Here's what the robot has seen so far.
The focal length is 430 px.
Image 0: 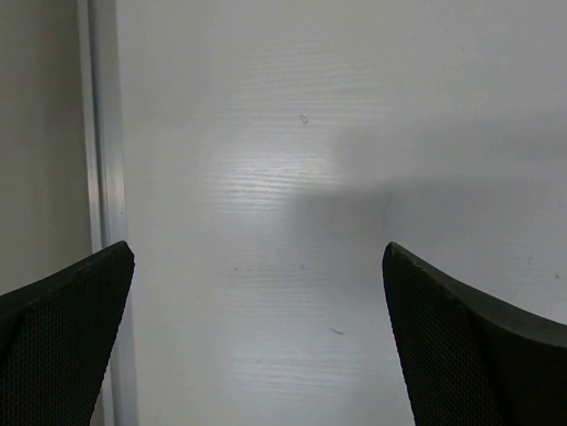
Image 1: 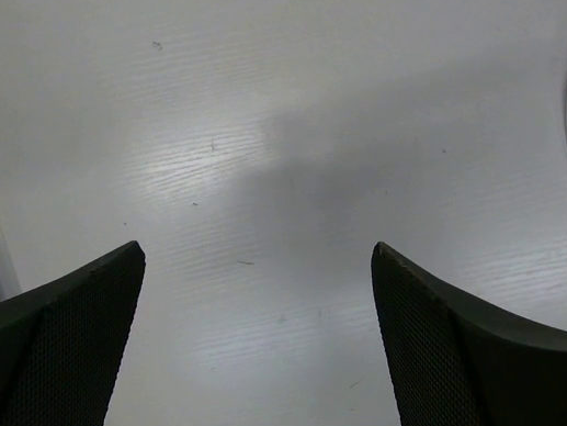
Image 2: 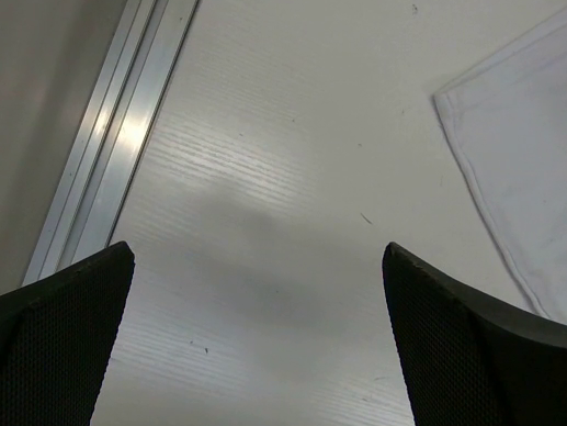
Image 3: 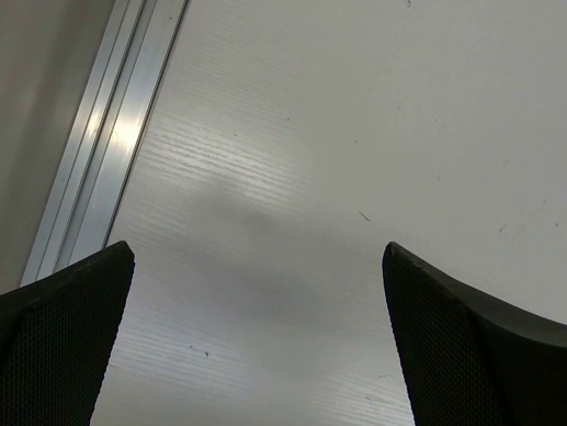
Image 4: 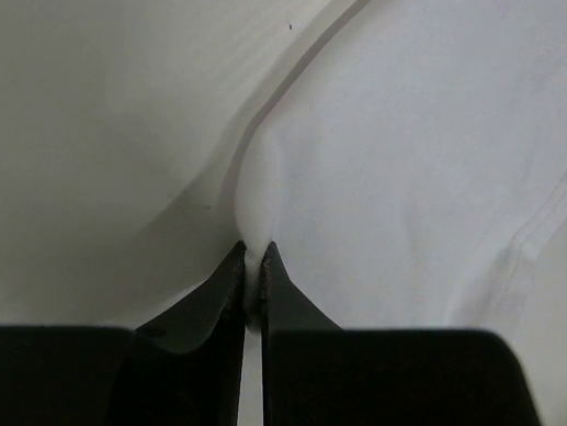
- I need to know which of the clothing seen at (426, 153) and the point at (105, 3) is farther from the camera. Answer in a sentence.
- The clothing seen at (426, 153) is the more distant one.
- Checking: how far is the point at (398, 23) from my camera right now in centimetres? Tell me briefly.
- Somewhere near 15.3 cm.
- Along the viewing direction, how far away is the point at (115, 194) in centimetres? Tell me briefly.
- About 12.2 cm.
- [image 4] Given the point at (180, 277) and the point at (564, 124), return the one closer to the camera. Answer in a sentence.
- The point at (180, 277) is closer.
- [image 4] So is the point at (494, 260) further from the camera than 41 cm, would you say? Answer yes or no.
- No
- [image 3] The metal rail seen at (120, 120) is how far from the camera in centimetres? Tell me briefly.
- 30.2 cm.
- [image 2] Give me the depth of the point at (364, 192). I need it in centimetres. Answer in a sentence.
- It's roughly 33.5 cm from the lens.
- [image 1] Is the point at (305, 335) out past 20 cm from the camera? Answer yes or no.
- Yes
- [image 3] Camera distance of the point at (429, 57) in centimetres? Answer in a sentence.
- It's 33.3 cm away.
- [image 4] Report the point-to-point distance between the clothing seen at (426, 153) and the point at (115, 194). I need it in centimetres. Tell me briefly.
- Close to 12.6 cm.
